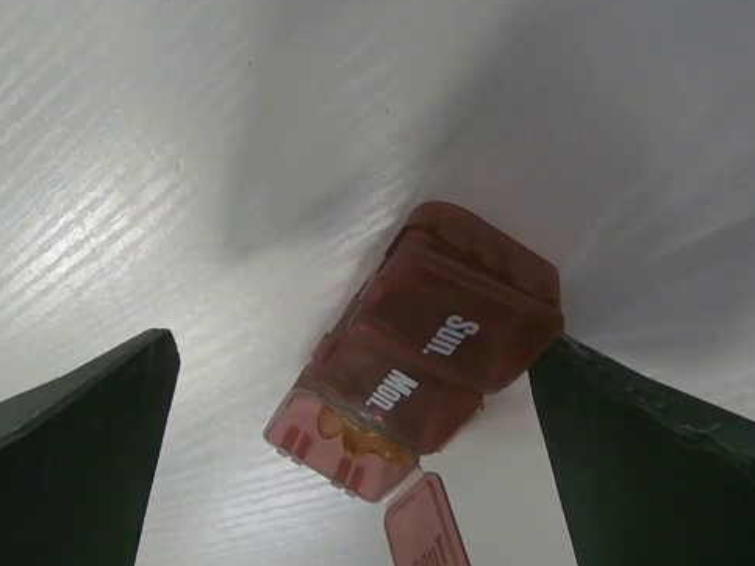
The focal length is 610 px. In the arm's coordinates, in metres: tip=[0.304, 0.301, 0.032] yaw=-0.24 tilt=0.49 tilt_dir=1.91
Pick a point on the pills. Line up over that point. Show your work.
Pills: pixel (368, 440)
Going straight down, the gripper lands at: (350, 340)
Gap right in the picture ~ 0.005 m
Gap up in the picture ~ -0.029 m
Picture right, in the arm's axes = (cos(yaw), sin(yaw)) = (cos(-0.24), sin(-0.24)) = (0.971, -0.238)
Picture up, in the arm's axes = (-sin(yaw), cos(yaw)) = (0.238, 0.971)
Move = gap right * picture right + gap up * picture up = 0.005 * (0.971, -0.238) + (-0.029) * (0.238, 0.971) = (-0.002, -0.029) m
Target = tip + move = (0.304, 0.301) + (-0.002, -0.029) = (0.302, 0.272) m
Distance to move = sqrt((-0.002)**2 + (-0.029)**2) = 0.029 m
Lined up already (within 0.02 m)? 0.029 >= 0.02, so no
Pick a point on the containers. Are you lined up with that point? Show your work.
Containers: pixel (457, 322)
Going straight down, the gripper lands at: (350, 340)
Gap right in the picture ~ 0.027 m
Gap up in the picture ~ 0.018 m
Picture right, in the arm's axes = (cos(yaw), sin(yaw)) = (cos(-0.24), sin(-0.24)) = (0.971, -0.238)
Picture up, in the arm's axes = (-sin(yaw), cos(yaw)) = (0.238, 0.971)
Move = gap right * picture right + gap up * picture up = 0.027 * (0.971, -0.238) + 0.018 * (0.238, 0.971) = (0.031, 0.011) m
Target = tip + move = (0.304, 0.301) + (0.031, 0.011) = (0.335, 0.312) m
Distance to move = sqrt(0.031**2 + 0.011**2) = 0.033 m
Lined up (within 0.02 m)? 0.033 >= 0.02, so no
